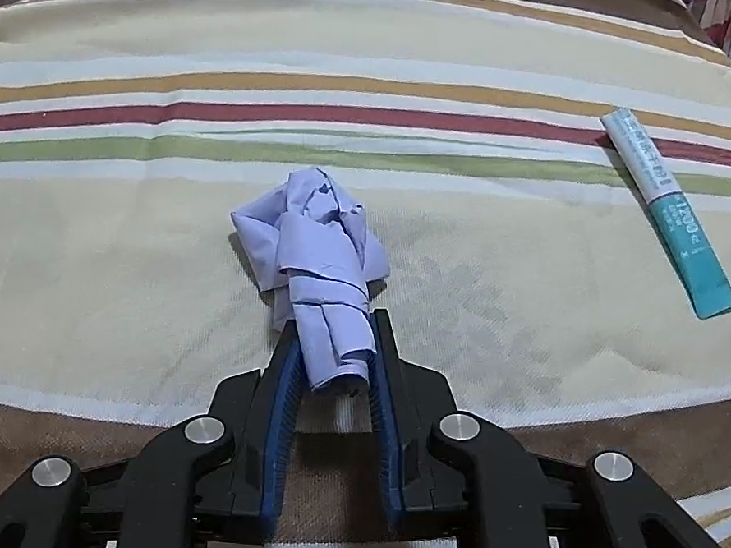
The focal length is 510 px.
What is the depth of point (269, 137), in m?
0.183
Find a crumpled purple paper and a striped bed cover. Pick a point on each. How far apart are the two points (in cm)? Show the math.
Crumpled purple paper: pixel (316, 249), depth ~ 12.3 cm
Striped bed cover: pixel (0, 232), depth ~ 14.9 cm
Difference across the image ~ 11.2 cm
Depth difference = 14.9 - 12.3 = 2.6 cm
Total distance = sqrt(difference across the image**2 + depth difference**2) = sqrt(11.2**2 + 2.6**2) = 11.5 cm
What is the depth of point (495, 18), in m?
0.253
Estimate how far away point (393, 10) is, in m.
0.248
